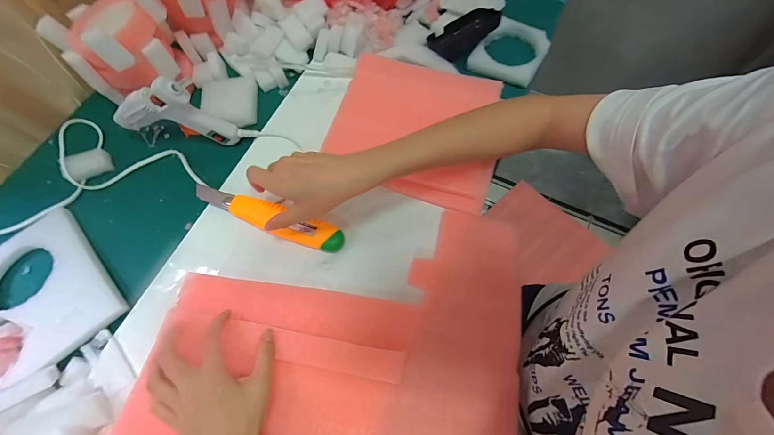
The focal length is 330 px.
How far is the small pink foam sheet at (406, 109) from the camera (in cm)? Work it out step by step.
Edge pixels: (329, 128), (495, 165)
Real size across the view ≈ 22.2 cm
Size in the image = √((495 - 329)² + (165 - 128)²) = 170 px
Distance = focal length · real size / size in the image = 330 · 22.2 / 170 = 43.1 cm
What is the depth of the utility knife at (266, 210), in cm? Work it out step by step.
Edge pixels: (196, 187), (343, 245)
Real size across the view ≈ 18.5 cm
Size in the image = √((343 - 196)² + (245 - 187)²) = 158 px
Distance = focal length · real size / size in the image = 330 · 18.5 / 158 = 38.6 cm
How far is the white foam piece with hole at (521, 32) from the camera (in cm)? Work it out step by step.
Edge pixels: (479, 42), (540, 64)
Real size across the view ≈ 9.4 cm
Size in the image = √((540 - 479)² + (64 - 42)²) = 65 px
Distance = focal length · real size / size in the image = 330 · 9.4 / 65 = 47.7 cm
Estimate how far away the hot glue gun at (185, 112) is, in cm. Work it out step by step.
Edge pixels: (114, 114), (246, 136)
Real size across the view ≈ 16.6 cm
Size in the image = √((246 - 114)² + (136 - 114)²) = 134 px
Distance = focal length · real size / size in the image = 330 · 16.6 / 134 = 40.9 cm
